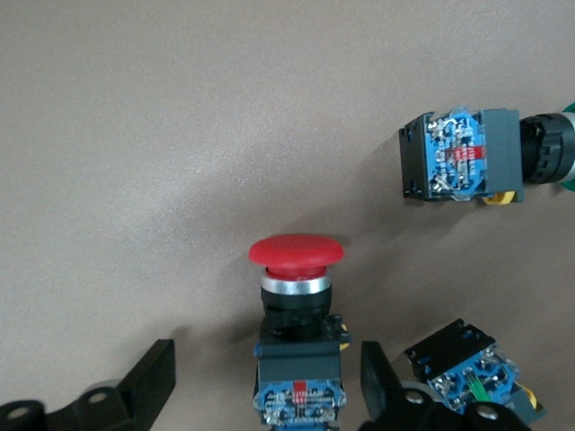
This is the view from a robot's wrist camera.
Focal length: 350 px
How far is the spot at x=195, y=182 from me, looking through this camera (centimetres)? Leave out the unit. 15.9
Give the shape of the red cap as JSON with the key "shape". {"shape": "mushroom-shaped"}
depth of the red button seen at x=297, y=268
(Unit: centimetres) Leave out the unit. 13.5
How far is the spot at x=455, y=213 from me, looking through this camera (centimetres)? Leave out the unit. 16.7
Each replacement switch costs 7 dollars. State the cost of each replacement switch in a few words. 7 dollars
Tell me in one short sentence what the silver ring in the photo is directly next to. The silver ring is next to the red mushroom-shaped cap, between it and the black body.
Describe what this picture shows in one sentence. Three push-button switches with see-through blue sections lie on a plain grey-beige surface, with black gripper fingers visible at the bottom edge.
